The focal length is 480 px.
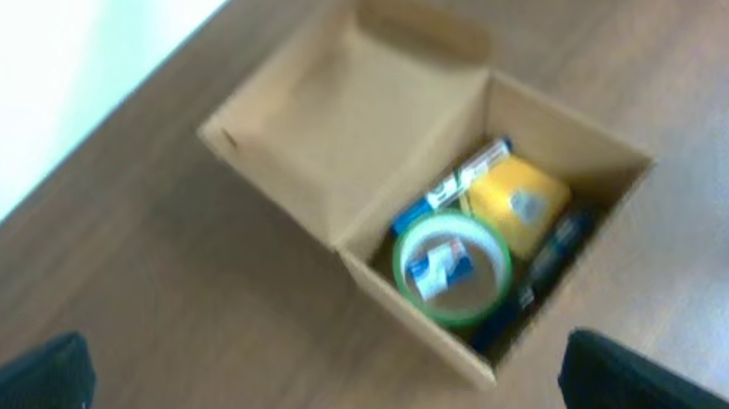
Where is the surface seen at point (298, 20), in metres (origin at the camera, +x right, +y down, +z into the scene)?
(-0.081, -0.225, 0.576)

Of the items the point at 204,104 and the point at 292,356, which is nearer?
the point at 292,356

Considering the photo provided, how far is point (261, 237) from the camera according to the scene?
1.547 ft

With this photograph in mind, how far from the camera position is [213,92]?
0.55 m

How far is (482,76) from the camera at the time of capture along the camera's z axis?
38.8 centimetres

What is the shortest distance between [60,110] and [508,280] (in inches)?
19.56

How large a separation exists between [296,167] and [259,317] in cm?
15.1

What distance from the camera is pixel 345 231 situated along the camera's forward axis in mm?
353

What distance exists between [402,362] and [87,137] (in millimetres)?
446

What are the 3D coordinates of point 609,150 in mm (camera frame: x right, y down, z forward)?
(180, -40, 365)

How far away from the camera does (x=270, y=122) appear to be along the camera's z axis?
0.41m

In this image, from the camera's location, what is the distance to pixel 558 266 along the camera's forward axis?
375 mm

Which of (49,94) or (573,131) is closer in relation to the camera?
(573,131)

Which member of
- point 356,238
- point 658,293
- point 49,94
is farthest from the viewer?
point 49,94

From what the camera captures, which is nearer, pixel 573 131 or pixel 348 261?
pixel 348 261

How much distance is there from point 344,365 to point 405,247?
0.11 m

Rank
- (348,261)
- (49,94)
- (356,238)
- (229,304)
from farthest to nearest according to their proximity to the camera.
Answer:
(49,94) > (229,304) > (356,238) > (348,261)

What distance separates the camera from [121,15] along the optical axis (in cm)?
50.9

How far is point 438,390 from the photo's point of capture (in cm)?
39.7

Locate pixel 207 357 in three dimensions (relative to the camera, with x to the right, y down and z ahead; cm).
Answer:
(-14.2, 13.9, 43.4)

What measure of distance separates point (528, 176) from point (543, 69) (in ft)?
0.43

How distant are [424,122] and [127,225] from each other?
0.34m

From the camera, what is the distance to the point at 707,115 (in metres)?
0.45
